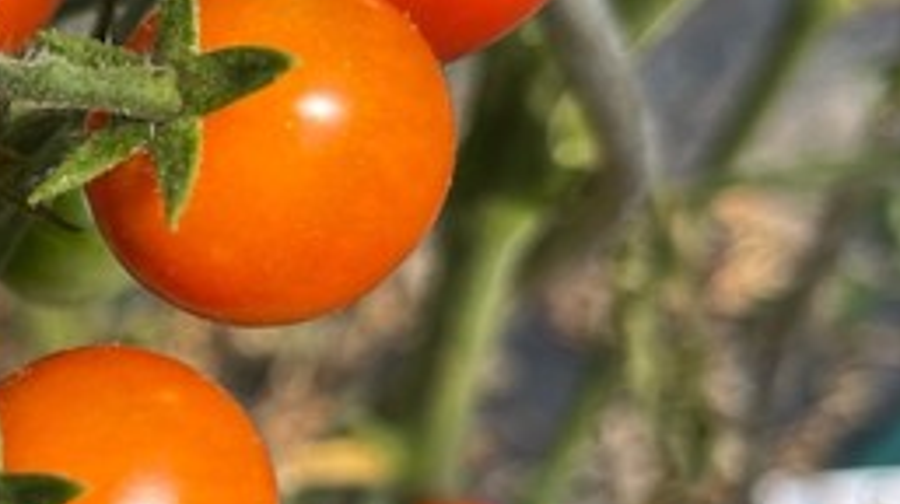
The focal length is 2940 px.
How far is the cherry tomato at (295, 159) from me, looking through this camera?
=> 0.223 metres
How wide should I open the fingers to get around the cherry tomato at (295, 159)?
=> 0.028 metres
